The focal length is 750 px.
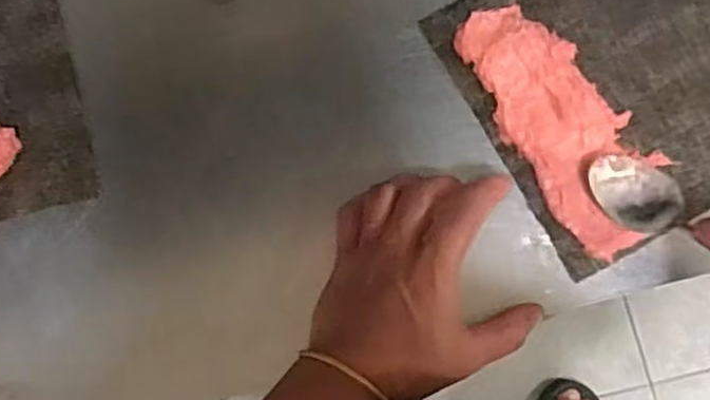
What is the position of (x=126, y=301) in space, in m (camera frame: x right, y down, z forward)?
(-0.163, 0.072, 0.516)

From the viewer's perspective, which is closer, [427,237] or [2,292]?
[427,237]

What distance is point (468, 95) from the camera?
1.704ft

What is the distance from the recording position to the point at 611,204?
18.52 inches

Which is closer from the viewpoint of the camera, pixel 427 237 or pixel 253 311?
pixel 427 237

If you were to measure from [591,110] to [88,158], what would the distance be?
338mm

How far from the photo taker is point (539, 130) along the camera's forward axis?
0.497 m

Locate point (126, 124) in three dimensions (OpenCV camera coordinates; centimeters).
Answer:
(-16.0, -5.1, 51.9)

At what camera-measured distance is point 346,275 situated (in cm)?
46.9

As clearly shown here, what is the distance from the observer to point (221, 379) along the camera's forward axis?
1.607 feet

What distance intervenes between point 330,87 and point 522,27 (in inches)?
5.05

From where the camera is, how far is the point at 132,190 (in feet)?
1.687

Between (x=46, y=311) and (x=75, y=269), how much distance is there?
0.039 meters

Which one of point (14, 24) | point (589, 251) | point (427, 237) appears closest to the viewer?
point (427, 237)

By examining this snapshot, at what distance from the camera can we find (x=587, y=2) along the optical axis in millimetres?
520

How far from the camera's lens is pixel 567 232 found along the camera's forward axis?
1.613 ft

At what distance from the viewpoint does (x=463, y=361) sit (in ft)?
1.433

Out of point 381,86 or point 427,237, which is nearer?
point 427,237

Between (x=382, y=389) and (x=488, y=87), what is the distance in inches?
8.25

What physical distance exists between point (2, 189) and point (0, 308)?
87mm

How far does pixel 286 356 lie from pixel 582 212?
0.691ft

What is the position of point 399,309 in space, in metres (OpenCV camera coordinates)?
(0.024, 0.065, 0.433)

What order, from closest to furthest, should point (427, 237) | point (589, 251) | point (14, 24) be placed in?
point (427, 237)
point (589, 251)
point (14, 24)
